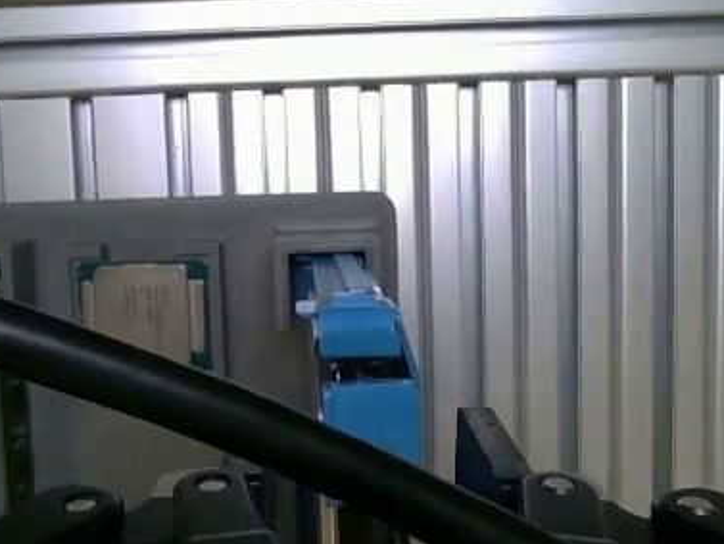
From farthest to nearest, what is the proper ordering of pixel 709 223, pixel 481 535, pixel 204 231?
pixel 709 223 → pixel 204 231 → pixel 481 535

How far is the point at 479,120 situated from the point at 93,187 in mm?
163

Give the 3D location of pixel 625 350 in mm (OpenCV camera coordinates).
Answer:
(110, 33, 328)

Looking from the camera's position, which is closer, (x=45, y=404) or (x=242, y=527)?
(x=242, y=527)

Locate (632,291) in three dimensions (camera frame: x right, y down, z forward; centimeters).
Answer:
(11.3, 0.8, 32.5)

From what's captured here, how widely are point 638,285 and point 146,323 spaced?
0.20m

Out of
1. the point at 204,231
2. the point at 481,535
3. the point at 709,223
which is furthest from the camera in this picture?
the point at 709,223

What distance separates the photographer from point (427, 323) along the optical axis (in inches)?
12.64

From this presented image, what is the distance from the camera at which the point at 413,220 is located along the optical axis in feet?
1.04

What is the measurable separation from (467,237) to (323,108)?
80mm

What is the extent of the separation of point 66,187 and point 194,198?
0.06 metres

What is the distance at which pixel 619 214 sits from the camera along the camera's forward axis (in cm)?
32.2

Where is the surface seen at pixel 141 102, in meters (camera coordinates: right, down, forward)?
(-0.091, -0.070, 0.304)

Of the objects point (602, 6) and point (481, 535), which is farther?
point (602, 6)

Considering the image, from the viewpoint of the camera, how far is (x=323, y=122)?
30.9 centimetres

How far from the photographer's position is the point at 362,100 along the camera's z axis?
31.0 cm

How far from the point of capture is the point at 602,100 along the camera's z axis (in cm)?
31.6

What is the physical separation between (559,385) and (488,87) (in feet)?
0.42

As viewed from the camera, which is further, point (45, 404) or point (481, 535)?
point (45, 404)

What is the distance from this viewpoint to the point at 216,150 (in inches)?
12.10

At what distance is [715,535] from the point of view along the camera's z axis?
0.326 ft

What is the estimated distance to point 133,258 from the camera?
29.8 centimetres

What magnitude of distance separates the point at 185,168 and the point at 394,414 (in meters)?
0.18
